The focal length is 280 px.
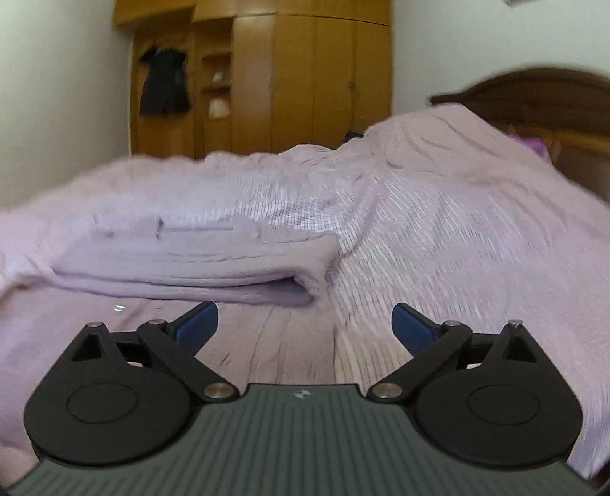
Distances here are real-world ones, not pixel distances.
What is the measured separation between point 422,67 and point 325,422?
3221 mm

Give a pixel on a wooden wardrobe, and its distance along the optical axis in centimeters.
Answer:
(297,84), 290.9 centimeters

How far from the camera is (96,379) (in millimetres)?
55

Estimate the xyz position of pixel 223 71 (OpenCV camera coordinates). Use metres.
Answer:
(-1.088, -2.413, 3.208)

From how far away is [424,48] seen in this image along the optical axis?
2.220m

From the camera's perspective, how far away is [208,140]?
10.687ft

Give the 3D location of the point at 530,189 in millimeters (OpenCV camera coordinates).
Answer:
(601, -165, 576)

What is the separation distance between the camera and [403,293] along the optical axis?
0.339 metres

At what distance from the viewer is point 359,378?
0.664 ft

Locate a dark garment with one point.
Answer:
(164, 82)

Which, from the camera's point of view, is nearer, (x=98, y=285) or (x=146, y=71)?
(x=98, y=285)

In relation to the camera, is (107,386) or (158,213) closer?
(107,386)

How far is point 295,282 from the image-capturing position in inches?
12.53

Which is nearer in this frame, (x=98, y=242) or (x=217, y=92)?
(x=98, y=242)

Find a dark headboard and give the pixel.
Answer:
(534, 91)

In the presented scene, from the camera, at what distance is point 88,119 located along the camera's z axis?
2.376 metres

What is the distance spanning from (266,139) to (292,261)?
3124 millimetres

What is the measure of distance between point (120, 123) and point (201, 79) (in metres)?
1.264

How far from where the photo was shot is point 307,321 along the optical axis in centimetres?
26.2

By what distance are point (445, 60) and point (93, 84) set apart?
3.861 metres
